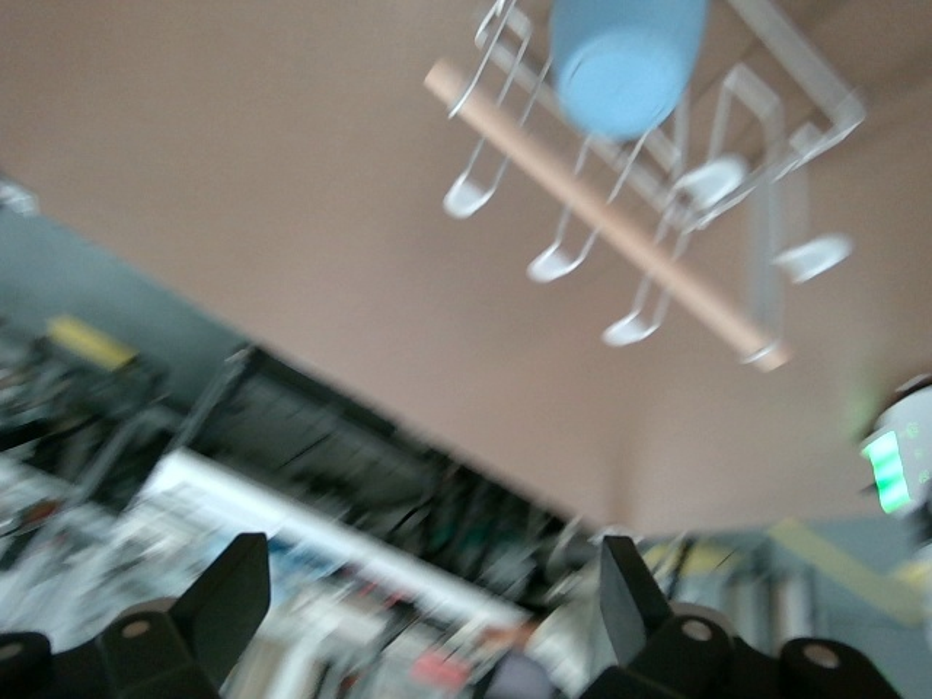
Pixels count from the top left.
According to the wrist camera, the wooden rod at (605,219) sits relative to the claw's center line at 119mm up.
Right now, the cup at (626,66) is 202mm from the gripper tips.
The sideways correction needed to align the end effector with the wooden rod at (605,219) is 76mm to the right.
The distance between the lens and the wooden rod at (605,219) is 277mm.
